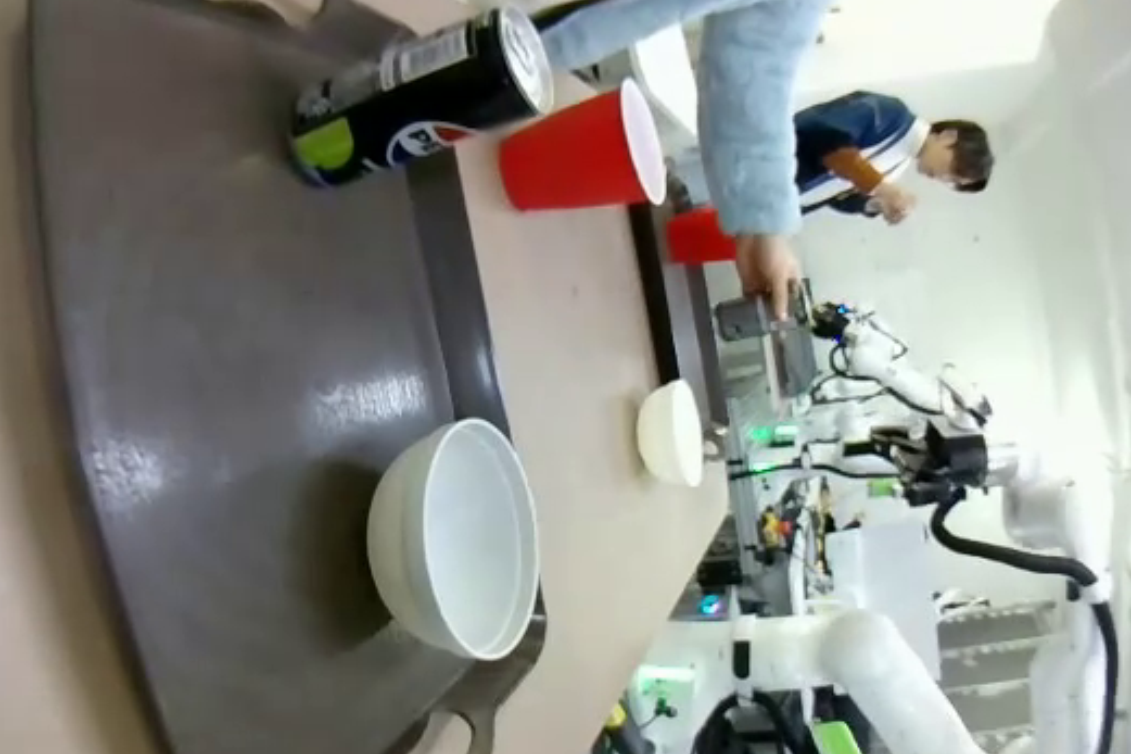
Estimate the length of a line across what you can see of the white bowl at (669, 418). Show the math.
Real span ~ 9.9 cm
Opposite edges: (669, 383), (669, 481)
Span in pixels = 481 - 383 = 98 px
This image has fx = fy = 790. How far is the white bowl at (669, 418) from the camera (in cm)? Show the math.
Distance from the camera = focal length * real span / span in pixels = 790 * 9.9 / 98 = 79.8 cm
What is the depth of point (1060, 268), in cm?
383.4
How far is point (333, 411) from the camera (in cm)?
34.6
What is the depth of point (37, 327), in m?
0.202
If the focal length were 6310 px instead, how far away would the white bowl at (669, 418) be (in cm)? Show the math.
Distance from the camera = focal length * real span / span in pixels = 6310 * 9.9 / 98 = 637.4 cm
